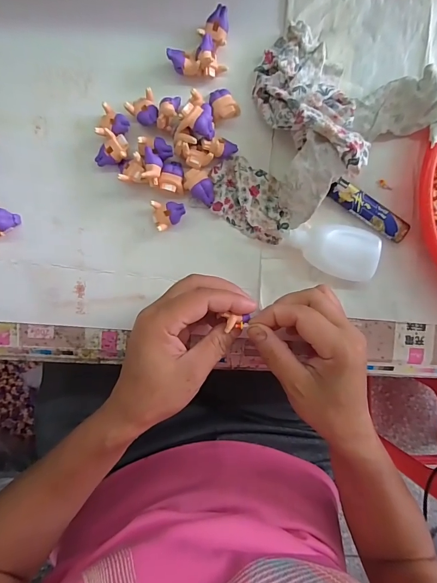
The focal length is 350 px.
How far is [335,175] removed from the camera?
0.277m

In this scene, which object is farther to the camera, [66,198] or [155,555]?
[66,198]

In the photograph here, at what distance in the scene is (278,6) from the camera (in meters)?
0.307

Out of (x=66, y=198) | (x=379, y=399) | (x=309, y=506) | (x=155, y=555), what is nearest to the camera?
(x=155, y=555)

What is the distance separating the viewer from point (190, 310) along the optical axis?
25.7 cm

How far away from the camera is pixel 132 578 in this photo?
0.211m

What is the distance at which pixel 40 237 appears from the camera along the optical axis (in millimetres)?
311

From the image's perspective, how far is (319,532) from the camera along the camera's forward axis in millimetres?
347

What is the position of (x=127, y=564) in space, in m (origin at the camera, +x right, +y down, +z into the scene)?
(-0.058, 0.173, 0.220)

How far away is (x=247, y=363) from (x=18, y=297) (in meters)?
0.217

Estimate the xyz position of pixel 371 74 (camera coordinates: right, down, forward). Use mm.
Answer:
(139, -196, 314)

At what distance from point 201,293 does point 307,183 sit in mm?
126

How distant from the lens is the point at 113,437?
25.4 centimetres

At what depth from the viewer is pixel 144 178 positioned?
0.966ft

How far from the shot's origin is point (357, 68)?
31.4 cm

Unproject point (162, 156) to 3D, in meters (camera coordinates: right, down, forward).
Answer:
(-0.049, -0.117, 0.299)

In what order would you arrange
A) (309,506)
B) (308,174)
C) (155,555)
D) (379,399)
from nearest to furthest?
1. (155,555)
2. (308,174)
3. (309,506)
4. (379,399)

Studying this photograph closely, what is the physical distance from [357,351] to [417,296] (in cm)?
12.5

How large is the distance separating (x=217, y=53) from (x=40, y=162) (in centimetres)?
18.6

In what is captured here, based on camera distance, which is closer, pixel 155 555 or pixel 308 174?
pixel 155 555

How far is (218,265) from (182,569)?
230 mm

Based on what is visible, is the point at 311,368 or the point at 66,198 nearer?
the point at 311,368

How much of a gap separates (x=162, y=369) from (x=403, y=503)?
0.269 metres
